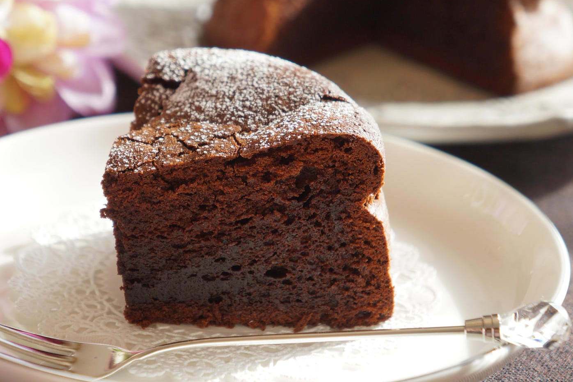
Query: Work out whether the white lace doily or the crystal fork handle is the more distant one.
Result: The white lace doily
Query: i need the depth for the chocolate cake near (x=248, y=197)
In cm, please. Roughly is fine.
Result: Approximately 25 cm
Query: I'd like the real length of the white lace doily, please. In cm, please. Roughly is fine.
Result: Approximately 11 cm
